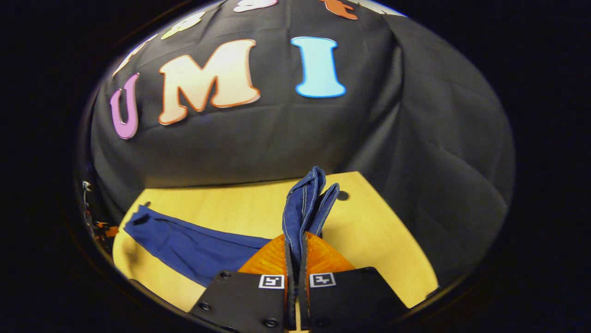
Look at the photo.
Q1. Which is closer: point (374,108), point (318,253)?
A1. Should be point (318,253).

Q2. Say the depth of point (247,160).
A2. Close to 49.5 cm.

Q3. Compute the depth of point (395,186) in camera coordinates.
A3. It's 63.1 cm away.

